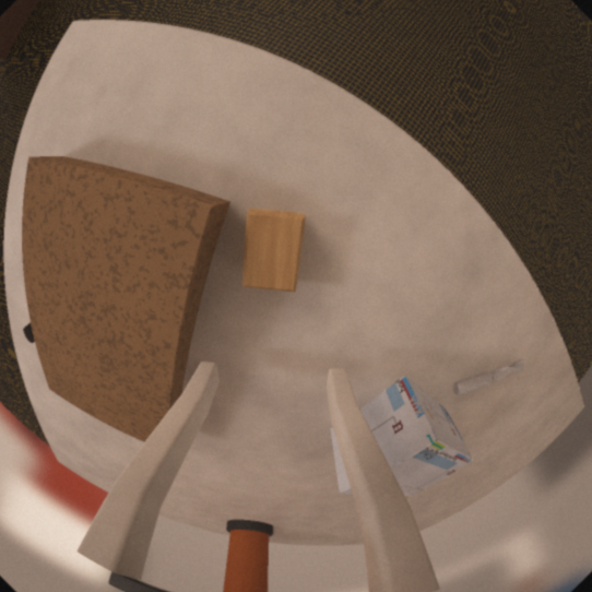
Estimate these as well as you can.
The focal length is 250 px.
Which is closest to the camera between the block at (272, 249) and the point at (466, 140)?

Should be the block at (272, 249).

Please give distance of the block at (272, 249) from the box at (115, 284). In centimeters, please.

About 7.9 centimeters.

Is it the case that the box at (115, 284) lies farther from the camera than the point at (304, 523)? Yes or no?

No.

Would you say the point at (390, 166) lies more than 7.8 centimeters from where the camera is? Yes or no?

Yes.

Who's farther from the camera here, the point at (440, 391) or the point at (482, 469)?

Probably the point at (482, 469).

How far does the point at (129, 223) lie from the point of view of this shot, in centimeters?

8.9 centimeters or so.

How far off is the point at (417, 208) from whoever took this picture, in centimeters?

Depth: 12.0 centimeters.

